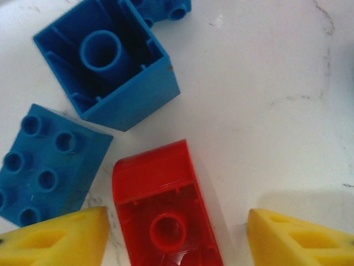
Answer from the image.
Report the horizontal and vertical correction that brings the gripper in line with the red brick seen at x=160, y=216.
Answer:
Roughly 0.6 centimetres to the left and 1.2 centimetres up.
